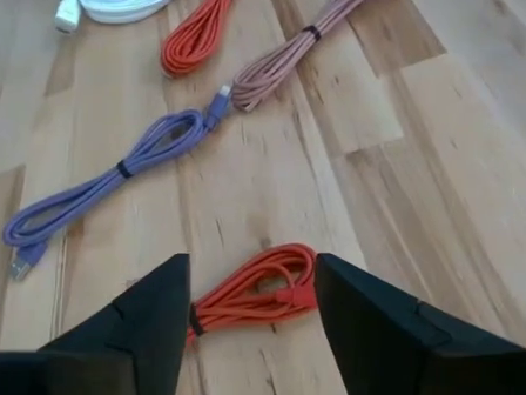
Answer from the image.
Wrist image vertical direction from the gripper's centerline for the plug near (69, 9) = Up.
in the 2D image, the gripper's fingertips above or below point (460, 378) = Above.
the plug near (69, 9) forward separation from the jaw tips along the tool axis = 29 cm.
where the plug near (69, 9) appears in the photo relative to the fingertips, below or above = Above.
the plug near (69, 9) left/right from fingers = 15 cm left.
